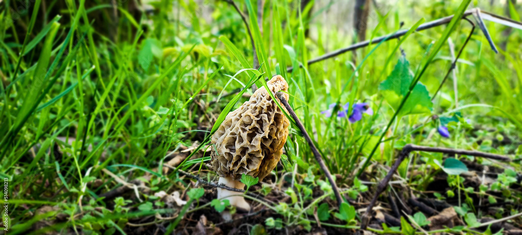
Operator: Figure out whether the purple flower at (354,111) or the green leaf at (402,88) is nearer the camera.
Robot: green leaf
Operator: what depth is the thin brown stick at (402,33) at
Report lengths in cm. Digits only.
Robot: 35.5
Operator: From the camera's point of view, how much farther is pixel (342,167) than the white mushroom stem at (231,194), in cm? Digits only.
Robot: 7.3
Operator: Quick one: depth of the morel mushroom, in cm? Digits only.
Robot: 21.0
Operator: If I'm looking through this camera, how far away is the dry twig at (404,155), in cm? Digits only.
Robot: 25.7
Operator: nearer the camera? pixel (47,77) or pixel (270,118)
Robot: pixel (270,118)
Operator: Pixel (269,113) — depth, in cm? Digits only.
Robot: 19.9
